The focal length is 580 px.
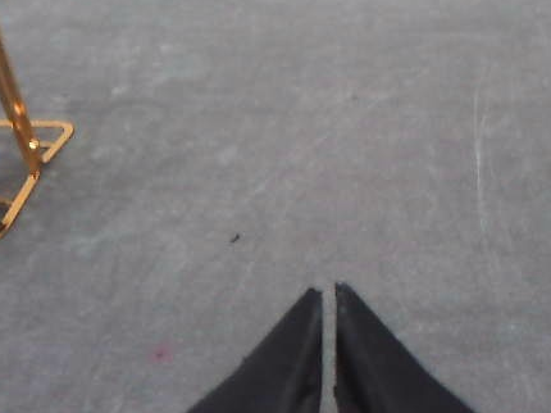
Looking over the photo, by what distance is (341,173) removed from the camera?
14.23 inches

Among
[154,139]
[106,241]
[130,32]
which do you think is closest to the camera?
[106,241]

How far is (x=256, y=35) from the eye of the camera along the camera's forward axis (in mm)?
552

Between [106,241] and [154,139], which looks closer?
[106,241]

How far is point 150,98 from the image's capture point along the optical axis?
0.453 meters

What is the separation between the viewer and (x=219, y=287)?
0.290 m

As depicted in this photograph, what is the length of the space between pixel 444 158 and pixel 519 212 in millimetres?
66

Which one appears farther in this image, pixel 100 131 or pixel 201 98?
pixel 201 98

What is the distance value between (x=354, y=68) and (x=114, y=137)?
0.677ft

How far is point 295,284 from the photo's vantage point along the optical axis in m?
0.289

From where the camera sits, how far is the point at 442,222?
0.320 metres

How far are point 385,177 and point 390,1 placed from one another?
340mm

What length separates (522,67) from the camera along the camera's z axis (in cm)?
47.6

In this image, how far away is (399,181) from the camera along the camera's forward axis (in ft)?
1.157

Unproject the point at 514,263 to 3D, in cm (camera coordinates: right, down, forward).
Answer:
(12.3, 3.0, 29.2)

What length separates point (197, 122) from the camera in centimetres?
42.1

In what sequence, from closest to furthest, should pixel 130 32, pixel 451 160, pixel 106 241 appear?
pixel 106 241 < pixel 451 160 < pixel 130 32

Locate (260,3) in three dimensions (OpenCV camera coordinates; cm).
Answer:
(-1.6, -22.2, 62.4)

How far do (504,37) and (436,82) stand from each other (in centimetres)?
12.7

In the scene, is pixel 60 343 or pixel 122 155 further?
pixel 122 155

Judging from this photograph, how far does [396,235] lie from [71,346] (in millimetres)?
167

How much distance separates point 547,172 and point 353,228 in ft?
0.449

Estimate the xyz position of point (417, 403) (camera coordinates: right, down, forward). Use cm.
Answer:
(1.9, 2.7, 8.0)
